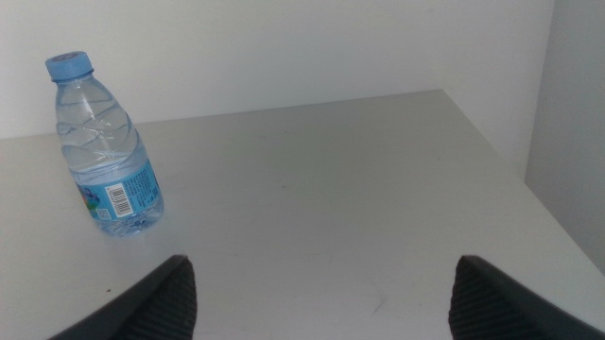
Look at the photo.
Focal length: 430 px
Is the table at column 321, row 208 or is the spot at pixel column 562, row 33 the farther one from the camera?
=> Farther: the spot at pixel column 562, row 33
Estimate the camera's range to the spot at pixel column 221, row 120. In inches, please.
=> I'd say 24.0 in.
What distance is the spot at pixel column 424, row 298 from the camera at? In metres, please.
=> I'd say 0.303 m.
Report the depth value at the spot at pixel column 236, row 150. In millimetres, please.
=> The spot at pixel column 236, row 150 sits about 526 mm away.
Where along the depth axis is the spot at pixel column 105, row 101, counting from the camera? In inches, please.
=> 14.0 in, roughly.
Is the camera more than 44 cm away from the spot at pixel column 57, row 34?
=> Yes.
